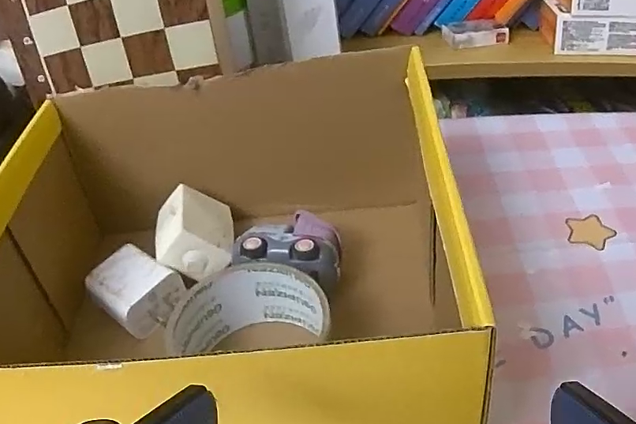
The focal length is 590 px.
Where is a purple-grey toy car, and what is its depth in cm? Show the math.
Location: (291, 253)
Edge pixels: (247, 229), (340, 260)
Size in pixels = √((340 - 247)² + (260 - 229)²) = 98 px
Real size ≈ 5.7 cm
Depth = focal length · real size / size in pixels = 590 · 5.7 / 98 = 34.3 cm
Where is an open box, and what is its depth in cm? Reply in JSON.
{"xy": [257, 415], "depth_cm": 19.8}
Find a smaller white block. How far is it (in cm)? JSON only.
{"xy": [129, 287], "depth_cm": 32.2}
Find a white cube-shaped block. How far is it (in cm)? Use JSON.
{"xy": [190, 228], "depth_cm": 33.3}
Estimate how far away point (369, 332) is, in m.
0.326
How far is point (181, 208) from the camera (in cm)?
34.2
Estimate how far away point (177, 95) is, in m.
0.333
